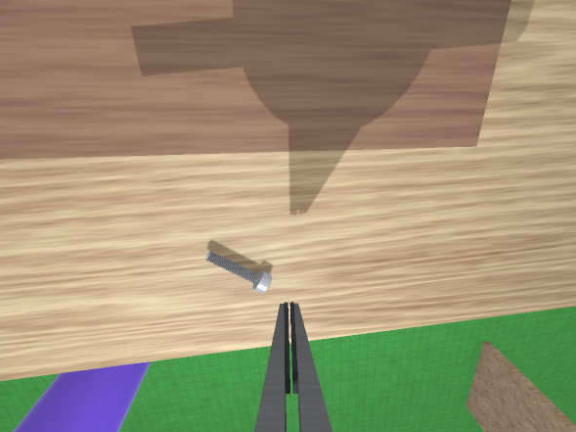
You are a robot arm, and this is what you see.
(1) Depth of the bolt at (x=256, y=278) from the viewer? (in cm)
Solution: Looks like 18.8 cm.
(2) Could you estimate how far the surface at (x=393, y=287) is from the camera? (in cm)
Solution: About 21.6 cm.
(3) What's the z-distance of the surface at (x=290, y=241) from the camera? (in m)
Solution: I'd estimate 0.192 m.
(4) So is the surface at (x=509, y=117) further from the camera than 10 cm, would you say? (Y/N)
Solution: Y.
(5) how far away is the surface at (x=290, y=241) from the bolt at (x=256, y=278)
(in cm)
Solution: Straight line: 3.7 cm.
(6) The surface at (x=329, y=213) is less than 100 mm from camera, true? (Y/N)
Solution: N.
